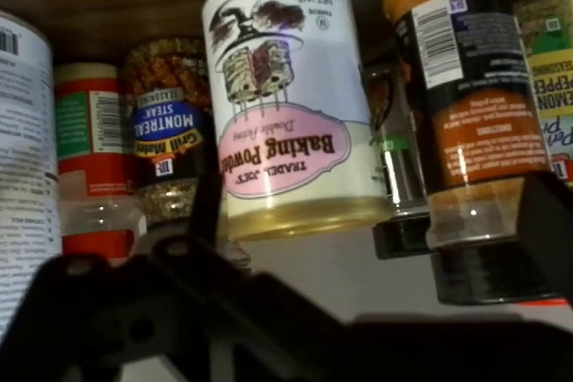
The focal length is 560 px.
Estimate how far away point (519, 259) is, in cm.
19.6
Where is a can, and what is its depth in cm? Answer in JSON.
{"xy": [296, 96], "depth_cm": 20.5}
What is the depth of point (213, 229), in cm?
12.7
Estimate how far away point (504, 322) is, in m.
0.096
